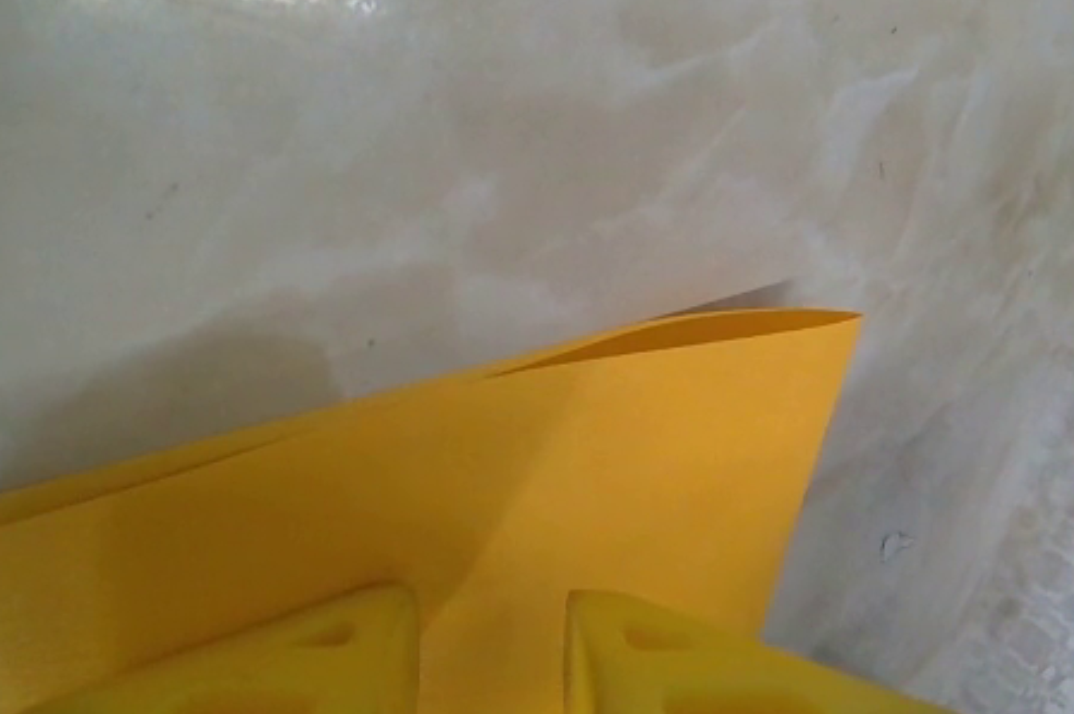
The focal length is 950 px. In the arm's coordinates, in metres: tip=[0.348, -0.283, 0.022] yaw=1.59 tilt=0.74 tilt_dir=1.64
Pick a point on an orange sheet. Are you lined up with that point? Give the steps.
Orange sheet: pixel (636, 461)
Going straight down, the gripper lands at: (471, 621)
Offset right in the image ~ 0.023 m
Offset up in the image ~ 0.011 m
Image right, in the arm's axes = (cos(yaw), sin(yaw)) = (cos(1.59), sin(1.59)) = (-0.019, 1.000)
Image up, in the arm's axes = (-sin(yaw), cos(yaw)) = (-1.000, -0.019)
Move = offset right * image right + offset up * image up = 0.023 * (-0.019, 1.000) + 0.011 * (-1.000, -0.019) = (-0.011, 0.023) m
New position = tip + move = (0.348, -0.283) + (-0.011, 0.023) = (0.337, -0.260) m
Length of the move = sqrt((-0.011)**2 + 0.023**2) = 0.025 m
Lined up (within 0.02 m)? 0.025 >= 0.02, so no
